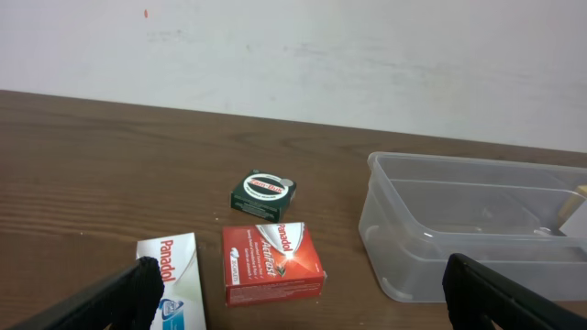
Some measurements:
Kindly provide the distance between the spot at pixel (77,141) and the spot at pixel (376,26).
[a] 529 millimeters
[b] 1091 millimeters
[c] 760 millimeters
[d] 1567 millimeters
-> a
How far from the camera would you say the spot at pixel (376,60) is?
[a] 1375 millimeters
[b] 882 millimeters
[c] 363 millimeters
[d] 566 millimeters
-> d
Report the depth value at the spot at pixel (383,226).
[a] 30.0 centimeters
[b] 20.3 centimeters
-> a
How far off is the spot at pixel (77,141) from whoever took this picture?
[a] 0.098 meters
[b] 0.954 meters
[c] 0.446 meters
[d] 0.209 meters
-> c
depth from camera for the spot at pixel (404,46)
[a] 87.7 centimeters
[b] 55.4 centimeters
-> b
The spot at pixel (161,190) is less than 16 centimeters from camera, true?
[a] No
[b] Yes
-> a
